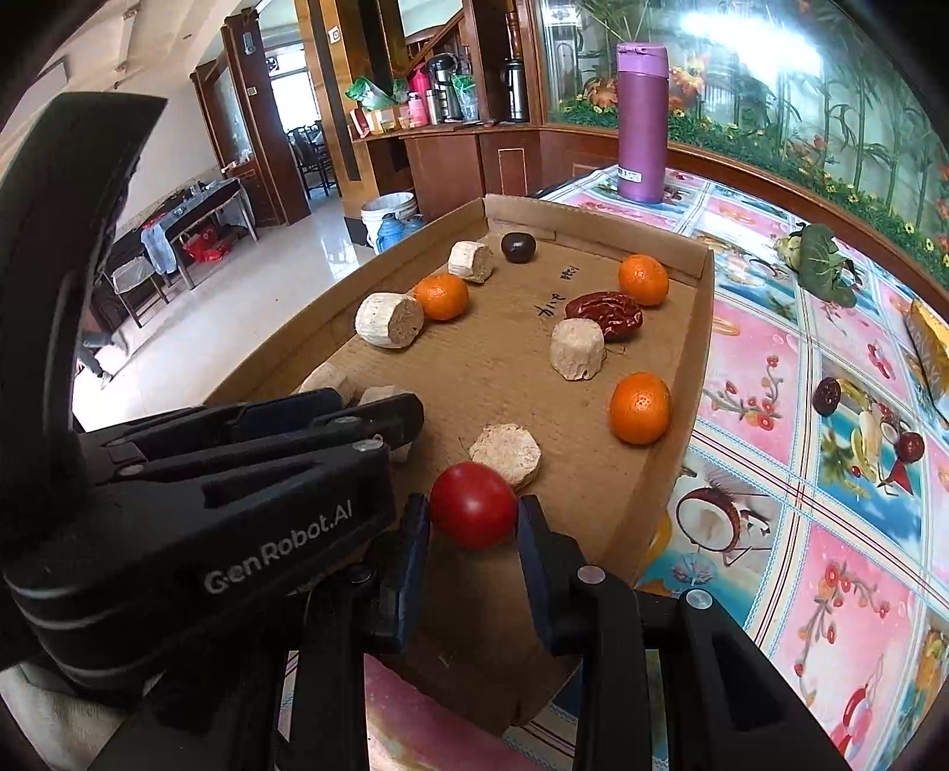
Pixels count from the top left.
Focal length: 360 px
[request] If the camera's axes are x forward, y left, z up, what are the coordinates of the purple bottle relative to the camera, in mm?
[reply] (286, -211, 332)
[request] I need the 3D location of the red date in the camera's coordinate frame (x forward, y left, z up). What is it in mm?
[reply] (183, -81, 52)
